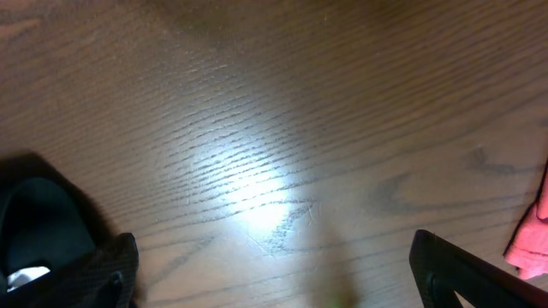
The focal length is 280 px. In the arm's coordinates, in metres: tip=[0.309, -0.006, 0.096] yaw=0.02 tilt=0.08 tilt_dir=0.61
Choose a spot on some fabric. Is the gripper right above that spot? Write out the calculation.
Fabric: at (526, 256)
Going straight down, the gripper lands at: (261, 145)
Gap right in the picture: about 0.231 m
Gap up in the picture: about -0.107 m
Picture right, in the arm's axes = (cos(yaw), sin(yaw)) = (cos(0.02), sin(0.02)) = (1.000, 0.020)
Picture up, in the arm's axes = (-sin(yaw), cos(yaw)) = (-0.020, 1.000)
Move = gap right * picture right + gap up * picture up = 0.231 * (1.000, 0.020) + (-0.107) * (-0.020, 1.000) = (0.233, -0.102) m
New position = tip + move = (0.309, -0.006) + (0.233, -0.102) = (0.542, -0.108) m
Length of the move = sqrt(0.233^2 + (-0.102)^2) = 0.254 m
Lined up (within 0.02 m)? 0.254 >= 0.02, so no
